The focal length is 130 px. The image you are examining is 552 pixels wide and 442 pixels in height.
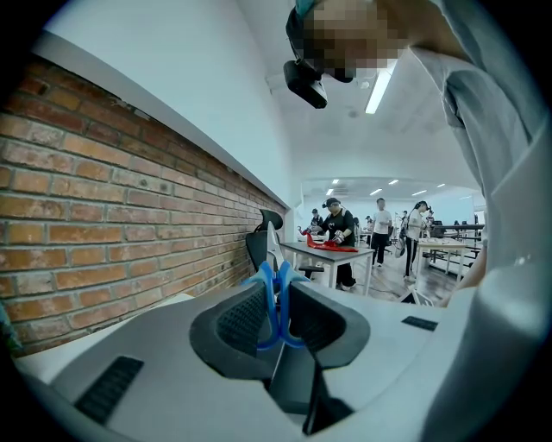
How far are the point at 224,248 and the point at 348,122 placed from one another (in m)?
3.32

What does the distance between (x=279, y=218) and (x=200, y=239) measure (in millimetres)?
714

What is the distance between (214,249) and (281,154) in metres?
1.77

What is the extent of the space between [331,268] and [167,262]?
48.53 inches

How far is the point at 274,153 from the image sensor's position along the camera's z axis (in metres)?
1.55

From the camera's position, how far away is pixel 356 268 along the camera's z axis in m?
2.68

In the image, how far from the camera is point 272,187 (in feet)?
4.63

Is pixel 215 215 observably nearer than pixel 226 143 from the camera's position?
No

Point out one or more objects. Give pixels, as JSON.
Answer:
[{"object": "blue handles", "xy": [277, 297]}]

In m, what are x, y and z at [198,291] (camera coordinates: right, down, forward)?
(-0.411, 0.366, 0.572)

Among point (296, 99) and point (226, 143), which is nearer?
point (226, 143)

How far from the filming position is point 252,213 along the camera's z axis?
1.24 metres

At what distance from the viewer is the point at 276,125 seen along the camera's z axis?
1.67m

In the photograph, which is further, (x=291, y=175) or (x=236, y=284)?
(x=291, y=175)

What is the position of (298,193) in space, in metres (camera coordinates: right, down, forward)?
(0.484, -0.626, 2.929)

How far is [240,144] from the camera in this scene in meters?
0.73

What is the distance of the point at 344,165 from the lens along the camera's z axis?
2.67 m

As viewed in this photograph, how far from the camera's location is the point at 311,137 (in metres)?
2.79
